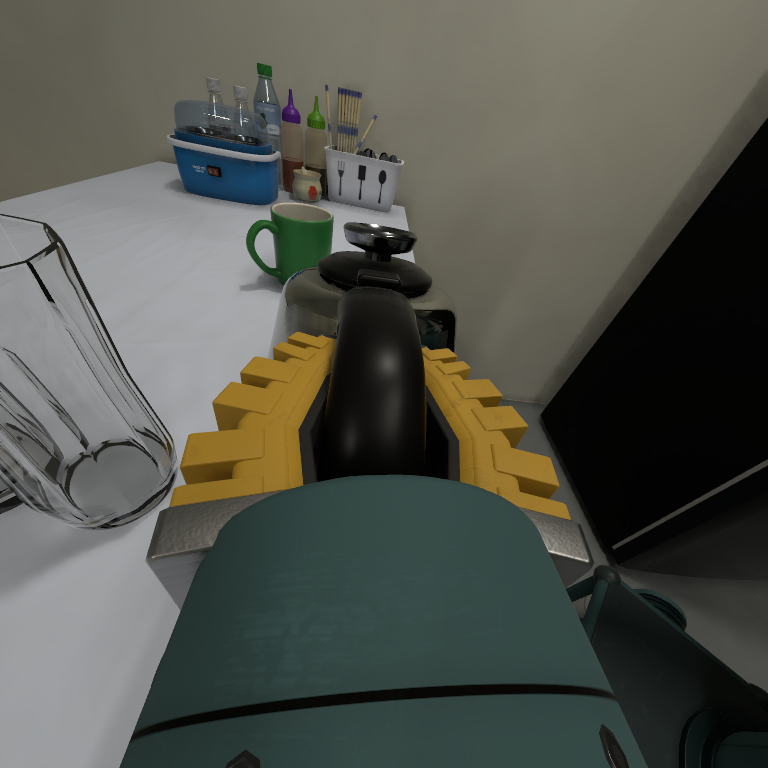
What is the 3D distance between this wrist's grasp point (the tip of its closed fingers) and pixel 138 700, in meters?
0.179

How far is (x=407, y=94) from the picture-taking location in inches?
30.17

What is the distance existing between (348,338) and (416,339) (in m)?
0.021

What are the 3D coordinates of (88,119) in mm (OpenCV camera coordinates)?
(-774, -693, 799)

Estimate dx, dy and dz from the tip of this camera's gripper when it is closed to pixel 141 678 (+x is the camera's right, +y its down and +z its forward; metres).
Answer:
(-0.109, 0.137, 0.026)

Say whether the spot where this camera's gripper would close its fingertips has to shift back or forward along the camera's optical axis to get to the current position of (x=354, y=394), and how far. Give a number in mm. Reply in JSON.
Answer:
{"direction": "back", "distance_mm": 39}

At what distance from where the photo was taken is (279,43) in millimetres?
708

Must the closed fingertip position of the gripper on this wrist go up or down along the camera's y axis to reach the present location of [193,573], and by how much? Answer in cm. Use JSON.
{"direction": "down", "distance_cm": 3.0}

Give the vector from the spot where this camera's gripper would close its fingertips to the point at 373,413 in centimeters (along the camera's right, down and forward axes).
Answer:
(0.3, 0.6, -4.0)

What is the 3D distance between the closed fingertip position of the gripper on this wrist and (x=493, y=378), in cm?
139.2

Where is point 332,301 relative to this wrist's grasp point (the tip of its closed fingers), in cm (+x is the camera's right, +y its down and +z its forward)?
(-1.6, -3.6, 0.7)

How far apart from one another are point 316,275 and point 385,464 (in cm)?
10.2

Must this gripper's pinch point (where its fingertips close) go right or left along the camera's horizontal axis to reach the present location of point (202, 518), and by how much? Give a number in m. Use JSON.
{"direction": "left", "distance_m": 0.025}

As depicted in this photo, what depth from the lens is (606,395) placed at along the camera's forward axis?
1.064 m

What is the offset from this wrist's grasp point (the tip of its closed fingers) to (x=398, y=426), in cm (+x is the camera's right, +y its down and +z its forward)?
(0.9, 0.9, -4.0)

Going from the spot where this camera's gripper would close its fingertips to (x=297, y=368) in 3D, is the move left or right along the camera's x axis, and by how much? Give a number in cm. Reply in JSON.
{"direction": "left", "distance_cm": 2.1}

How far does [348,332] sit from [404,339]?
0.017 m

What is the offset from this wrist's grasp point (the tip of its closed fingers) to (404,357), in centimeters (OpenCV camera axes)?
(1.1, -0.9, -3.2)

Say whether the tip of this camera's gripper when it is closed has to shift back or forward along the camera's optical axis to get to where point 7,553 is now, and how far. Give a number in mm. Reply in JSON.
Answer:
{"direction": "forward", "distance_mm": 51}

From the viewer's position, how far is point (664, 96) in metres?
0.769
